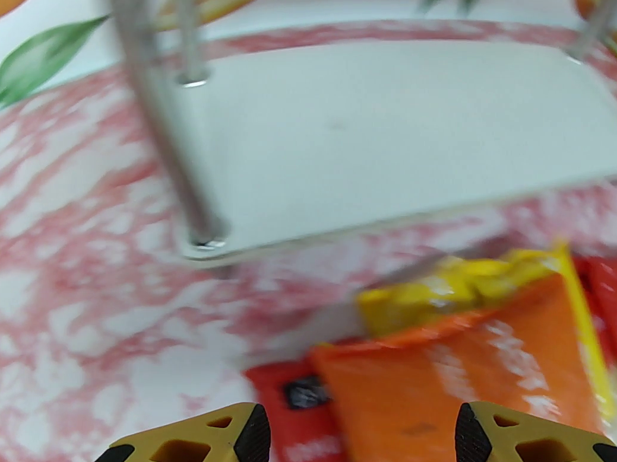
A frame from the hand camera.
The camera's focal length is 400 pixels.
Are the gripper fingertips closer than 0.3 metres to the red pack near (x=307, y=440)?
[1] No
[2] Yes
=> [2]
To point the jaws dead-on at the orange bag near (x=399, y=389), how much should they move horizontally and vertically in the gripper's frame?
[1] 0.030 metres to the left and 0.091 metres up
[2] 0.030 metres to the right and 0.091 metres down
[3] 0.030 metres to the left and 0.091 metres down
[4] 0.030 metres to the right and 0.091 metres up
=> [2]
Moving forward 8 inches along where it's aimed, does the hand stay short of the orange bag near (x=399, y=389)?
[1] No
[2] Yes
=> [1]
